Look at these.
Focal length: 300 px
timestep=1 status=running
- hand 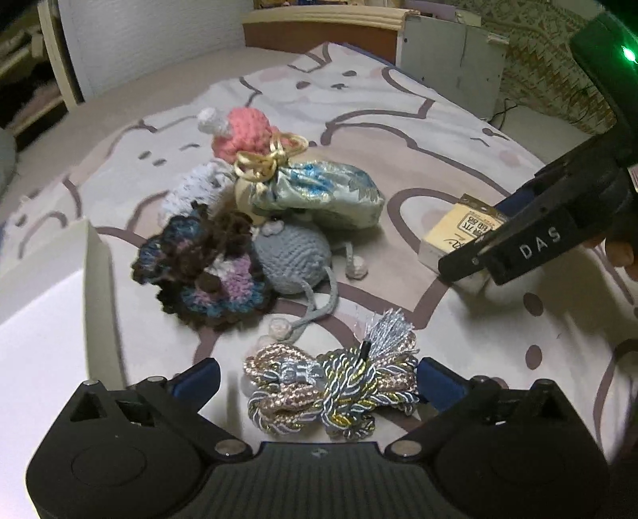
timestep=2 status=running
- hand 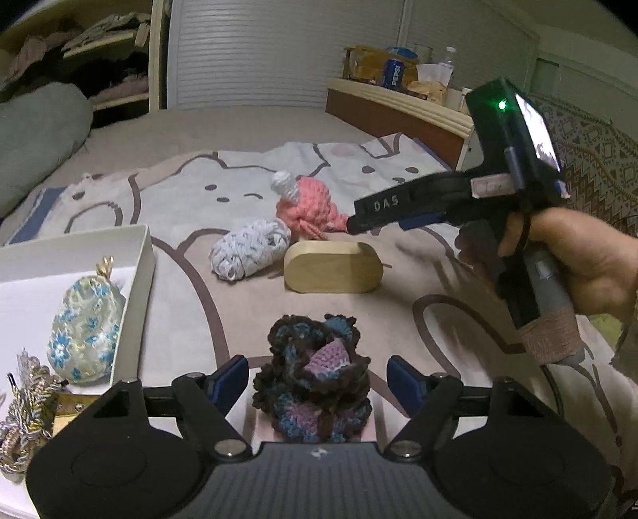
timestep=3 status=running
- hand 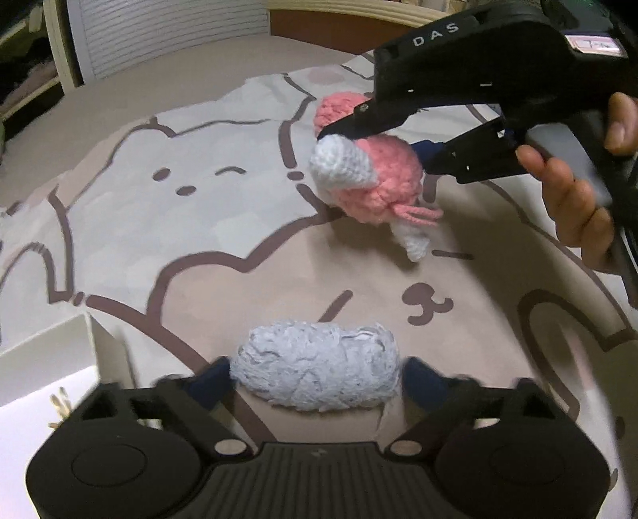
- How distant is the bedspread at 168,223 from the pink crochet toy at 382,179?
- 16.8 cm
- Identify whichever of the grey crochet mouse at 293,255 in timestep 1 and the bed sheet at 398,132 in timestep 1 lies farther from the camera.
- The bed sheet
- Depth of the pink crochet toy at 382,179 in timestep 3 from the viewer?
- 14.0 cm
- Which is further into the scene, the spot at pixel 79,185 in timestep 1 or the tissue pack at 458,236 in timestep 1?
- The spot at pixel 79,185 in timestep 1
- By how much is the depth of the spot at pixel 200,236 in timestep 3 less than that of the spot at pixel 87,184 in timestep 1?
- 10.4 cm
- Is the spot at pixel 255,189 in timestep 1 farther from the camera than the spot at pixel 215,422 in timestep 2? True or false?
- True
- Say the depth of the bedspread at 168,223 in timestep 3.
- 21.1 cm
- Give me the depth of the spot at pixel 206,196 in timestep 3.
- 22.7 cm
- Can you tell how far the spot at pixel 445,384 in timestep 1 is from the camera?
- 10.7 cm
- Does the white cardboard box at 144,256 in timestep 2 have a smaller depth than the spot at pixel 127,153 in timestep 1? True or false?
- True
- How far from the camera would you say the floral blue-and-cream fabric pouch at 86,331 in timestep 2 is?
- 17.2 cm
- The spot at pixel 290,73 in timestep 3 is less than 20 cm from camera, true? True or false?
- False
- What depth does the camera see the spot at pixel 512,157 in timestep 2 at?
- 12.1 cm
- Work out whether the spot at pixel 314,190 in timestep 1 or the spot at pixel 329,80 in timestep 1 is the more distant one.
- The spot at pixel 329,80 in timestep 1
